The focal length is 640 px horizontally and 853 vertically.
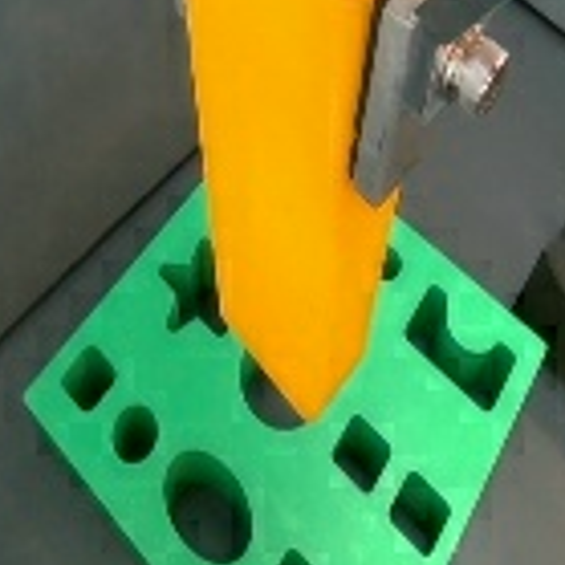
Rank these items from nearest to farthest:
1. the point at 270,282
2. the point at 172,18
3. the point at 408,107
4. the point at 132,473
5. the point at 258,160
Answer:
the point at 408,107 → the point at 258,160 → the point at 270,282 → the point at 132,473 → the point at 172,18

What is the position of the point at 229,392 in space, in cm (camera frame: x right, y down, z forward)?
(-3.2, 4.9, 38.9)

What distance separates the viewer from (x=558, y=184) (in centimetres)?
52.6

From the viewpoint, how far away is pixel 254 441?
14.91 inches

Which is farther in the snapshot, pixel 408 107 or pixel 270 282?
pixel 270 282

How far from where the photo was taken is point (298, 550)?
14.06 inches

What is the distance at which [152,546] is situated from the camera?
35.2cm

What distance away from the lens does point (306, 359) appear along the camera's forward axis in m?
0.21

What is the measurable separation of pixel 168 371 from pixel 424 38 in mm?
306

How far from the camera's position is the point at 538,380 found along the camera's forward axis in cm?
45.8

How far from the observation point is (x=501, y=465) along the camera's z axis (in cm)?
43.3

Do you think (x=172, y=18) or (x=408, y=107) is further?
(x=172, y=18)

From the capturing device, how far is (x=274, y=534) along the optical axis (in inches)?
14.15

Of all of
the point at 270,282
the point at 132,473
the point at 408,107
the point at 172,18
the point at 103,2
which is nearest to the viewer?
the point at 408,107

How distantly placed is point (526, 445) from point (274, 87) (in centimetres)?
35.7

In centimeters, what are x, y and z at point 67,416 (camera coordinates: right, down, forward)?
(-12.7, 5.9, 37.7)

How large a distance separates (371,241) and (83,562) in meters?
0.29

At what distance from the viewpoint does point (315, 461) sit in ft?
1.24

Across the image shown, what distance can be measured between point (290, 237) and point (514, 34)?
497 millimetres

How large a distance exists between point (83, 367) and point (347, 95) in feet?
1.03

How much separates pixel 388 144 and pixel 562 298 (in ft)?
1.08

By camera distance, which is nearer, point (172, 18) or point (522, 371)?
point (522, 371)

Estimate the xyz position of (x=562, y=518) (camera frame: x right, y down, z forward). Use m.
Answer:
(0.177, 0.111, 0.422)
